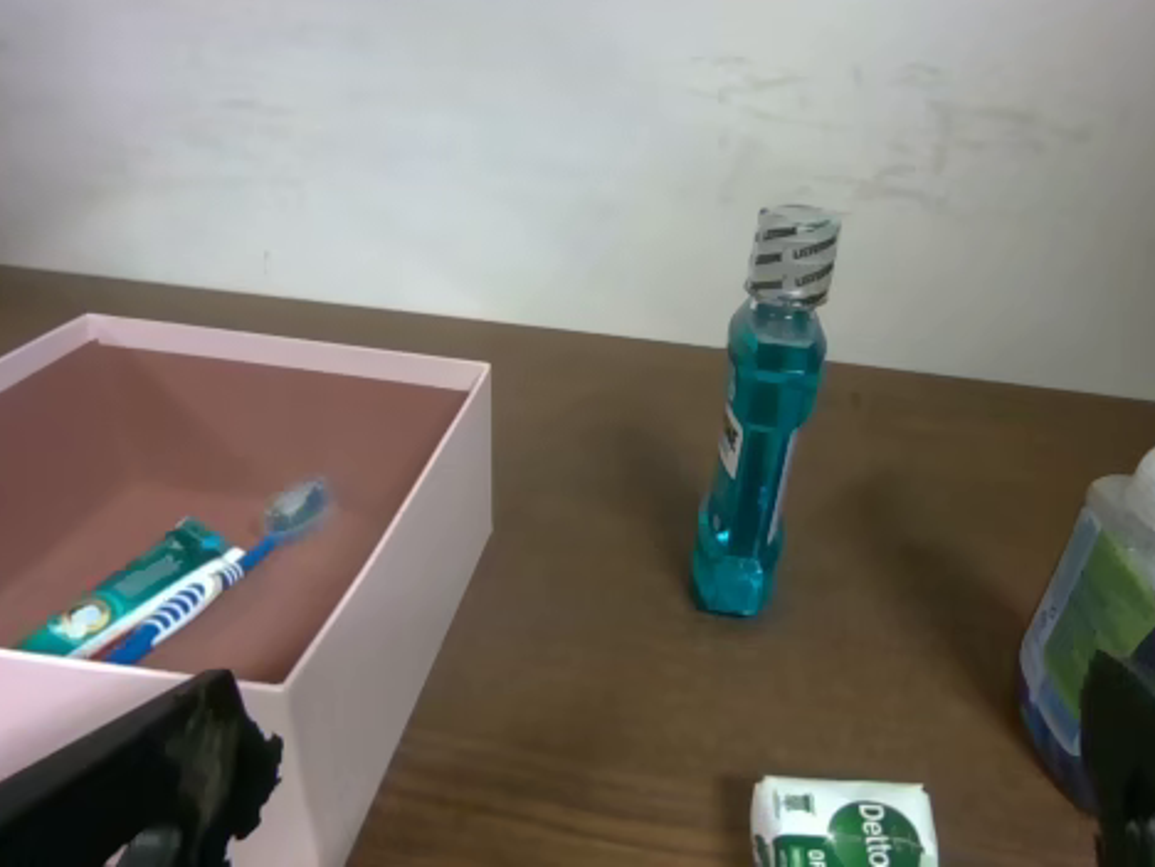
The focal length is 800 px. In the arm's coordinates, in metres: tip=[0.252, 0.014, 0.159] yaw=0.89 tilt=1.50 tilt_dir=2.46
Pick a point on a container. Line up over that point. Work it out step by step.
Container: pixel (405, 594)
Going straight down, the gripper lands: below the picture
Offset right in the picture ≈ -0.070 m
Offset up in the picture ≈ 0.143 m
Picture right, in the arm's axes = (cos(yaw), sin(yaw)) = (cos(0.89), sin(0.89)) = (0.629, 0.777)
Picture up, in the arm's axes = (-sin(yaw), cos(yaw)) = (-0.777, 0.629)
Move = offset right × picture right + offset up × picture up = -0.070 × (0.629, 0.777) + 0.143 × (-0.777, 0.629) = (-0.155, 0.036) m
Goal = tip + move = (0.252, 0.014) + (-0.155, 0.036) = (0.097, 0.050) m
Distance to move = √((-0.155)² + 0.036²) = 0.159 m
Lined up before moving (within 0.02 m)? 0.159 ≥ 0.02, so no
